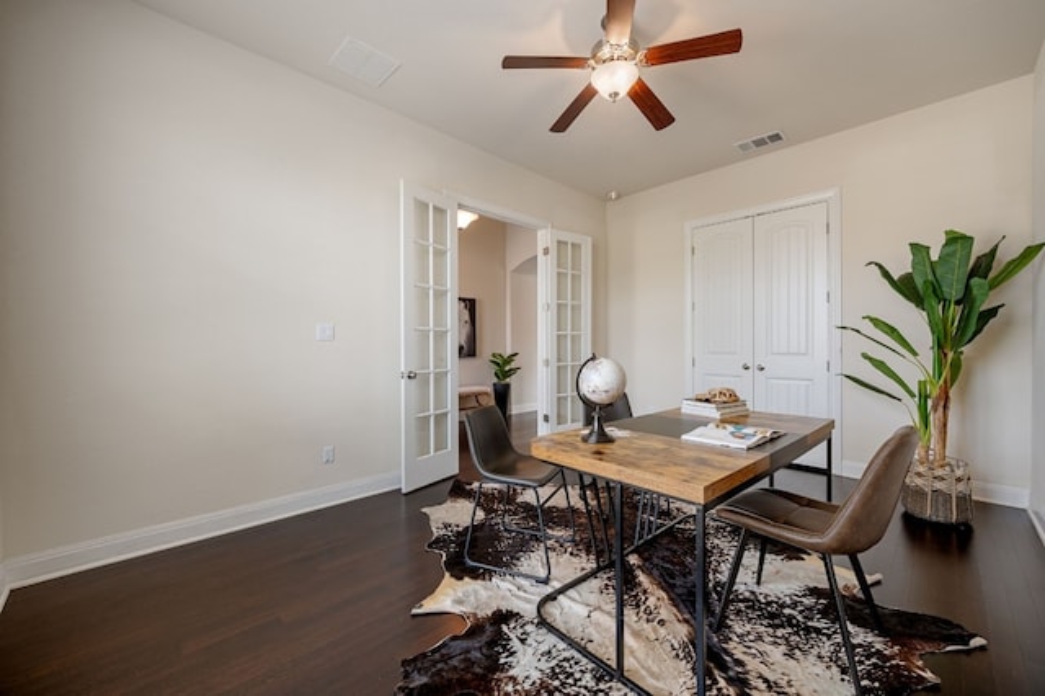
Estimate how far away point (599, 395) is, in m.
1.663
